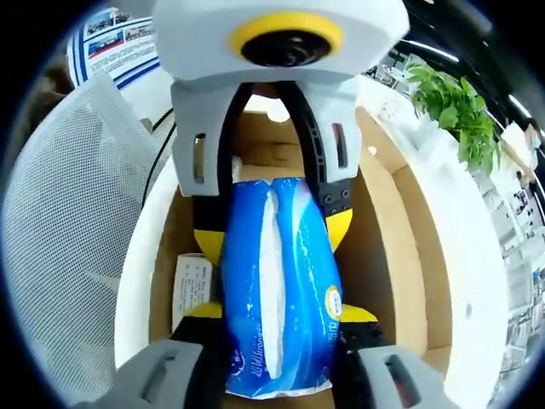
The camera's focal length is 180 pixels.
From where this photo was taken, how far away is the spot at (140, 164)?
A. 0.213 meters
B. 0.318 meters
A
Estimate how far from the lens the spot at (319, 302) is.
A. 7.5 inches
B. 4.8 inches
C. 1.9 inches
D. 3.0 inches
D
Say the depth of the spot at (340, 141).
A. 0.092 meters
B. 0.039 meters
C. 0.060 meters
A
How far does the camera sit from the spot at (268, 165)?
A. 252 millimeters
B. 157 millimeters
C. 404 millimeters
A
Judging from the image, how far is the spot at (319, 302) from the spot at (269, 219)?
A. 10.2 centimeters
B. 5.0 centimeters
B
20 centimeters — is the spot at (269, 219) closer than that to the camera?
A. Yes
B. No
A
